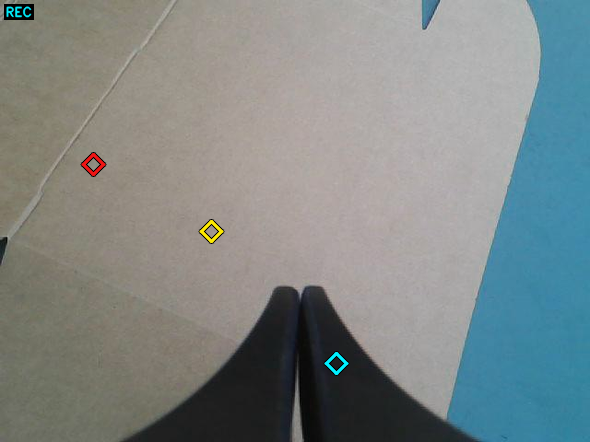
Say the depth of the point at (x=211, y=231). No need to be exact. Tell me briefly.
Estimated at 296 mm.
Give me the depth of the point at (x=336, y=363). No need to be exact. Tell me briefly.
Somewhere near 82 mm.
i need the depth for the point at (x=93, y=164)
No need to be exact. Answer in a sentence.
It's about 301 mm away.
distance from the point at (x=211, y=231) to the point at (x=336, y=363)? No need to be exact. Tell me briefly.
Roughly 223 mm in a straight line.
